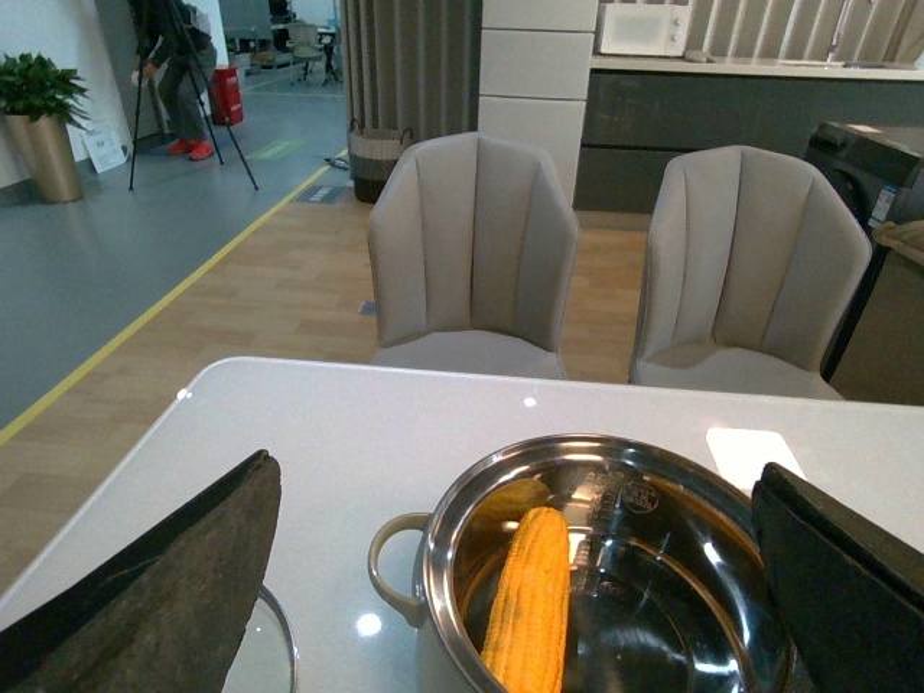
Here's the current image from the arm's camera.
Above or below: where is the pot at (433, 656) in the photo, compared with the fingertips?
In the photo, the pot at (433, 656) is below the fingertips.

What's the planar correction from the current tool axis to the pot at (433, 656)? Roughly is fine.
About 2 cm to the left and 24 cm down.

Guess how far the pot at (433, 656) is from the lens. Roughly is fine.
Its depth is about 33 cm.

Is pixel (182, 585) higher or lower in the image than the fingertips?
Pixel (182, 585) is lower in the image.

